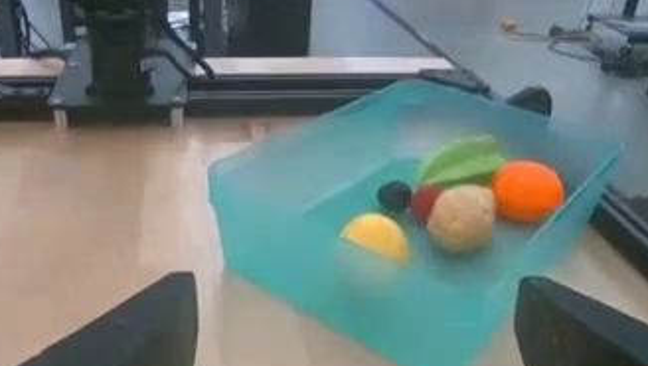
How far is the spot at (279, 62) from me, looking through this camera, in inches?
30.7 in.
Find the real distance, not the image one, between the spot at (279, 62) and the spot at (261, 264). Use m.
0.436 m.
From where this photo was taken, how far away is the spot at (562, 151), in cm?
50.1 cm.
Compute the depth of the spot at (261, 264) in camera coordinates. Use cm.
38.8 cm.
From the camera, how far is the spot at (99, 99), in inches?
23.0 in.
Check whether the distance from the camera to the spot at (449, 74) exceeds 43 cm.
Yes.
